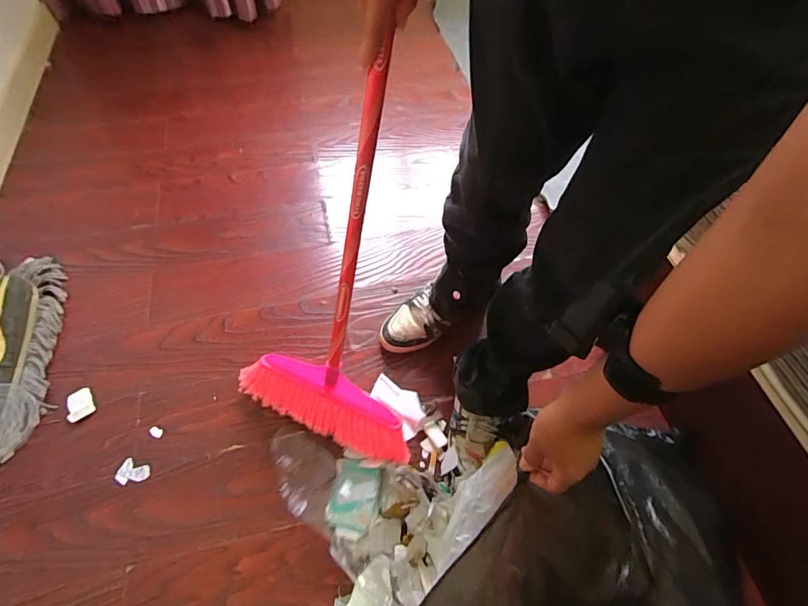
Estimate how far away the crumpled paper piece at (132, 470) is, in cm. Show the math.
Opposite edges: (115, 472), (150, 472)
Physical size ≈ 6.1 cm
Size in pixels = 150 - 115 = 35 px
Focal length ≈ 420 px
Depth = focal length × physical size / size in pixels = 420 × 6.1 / 35 = 73.2 cm
